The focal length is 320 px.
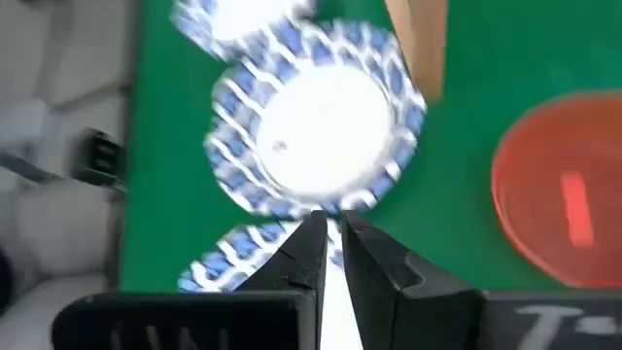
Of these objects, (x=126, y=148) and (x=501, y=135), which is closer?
(x=501, y=135)

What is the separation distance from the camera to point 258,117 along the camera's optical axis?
32.0cm

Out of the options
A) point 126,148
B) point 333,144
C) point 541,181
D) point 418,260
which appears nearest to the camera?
point 418,260

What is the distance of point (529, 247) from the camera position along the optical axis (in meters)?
0.21

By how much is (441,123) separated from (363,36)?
0.329 feet

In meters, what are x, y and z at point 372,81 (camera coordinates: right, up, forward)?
(0.058, 0.085, 0.288)

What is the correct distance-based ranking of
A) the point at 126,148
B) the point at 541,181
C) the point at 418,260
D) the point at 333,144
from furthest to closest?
the point at 126,148 > the point at 333,144 > the point at 541,181 > the point at 418,260

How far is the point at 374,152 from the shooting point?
274mm

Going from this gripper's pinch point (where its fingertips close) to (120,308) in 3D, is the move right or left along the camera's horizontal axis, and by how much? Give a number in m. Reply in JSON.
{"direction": "left", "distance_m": 0.031}

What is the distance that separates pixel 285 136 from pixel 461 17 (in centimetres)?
20.3

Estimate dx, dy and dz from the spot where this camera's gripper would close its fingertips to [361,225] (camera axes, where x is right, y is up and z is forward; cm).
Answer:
(0.4, 0.4, -1.7)

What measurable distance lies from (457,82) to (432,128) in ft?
0.16

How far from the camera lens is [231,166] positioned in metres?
0.28

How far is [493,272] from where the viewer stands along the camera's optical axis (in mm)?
220

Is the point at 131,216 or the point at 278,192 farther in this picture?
the point at 131,216

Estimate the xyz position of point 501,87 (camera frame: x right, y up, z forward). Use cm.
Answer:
(16.0, 7.2, 26.2)

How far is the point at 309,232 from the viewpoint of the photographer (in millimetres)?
86

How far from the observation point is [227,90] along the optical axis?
30.2 cm

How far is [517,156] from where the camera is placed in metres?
0.22

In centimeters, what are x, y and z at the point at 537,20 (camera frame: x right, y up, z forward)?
(19.8, 13.3, 27.2)

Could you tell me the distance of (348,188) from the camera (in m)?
0.27

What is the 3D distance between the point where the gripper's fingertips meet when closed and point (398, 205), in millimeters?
161

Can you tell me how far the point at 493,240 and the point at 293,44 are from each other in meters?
0.24

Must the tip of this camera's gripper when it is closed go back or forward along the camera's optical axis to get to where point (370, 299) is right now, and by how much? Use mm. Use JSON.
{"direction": "back", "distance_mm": 34}

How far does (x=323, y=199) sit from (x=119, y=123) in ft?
1.06

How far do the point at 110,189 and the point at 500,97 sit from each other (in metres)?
0.40

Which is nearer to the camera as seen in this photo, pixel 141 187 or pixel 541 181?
pixel 541 181
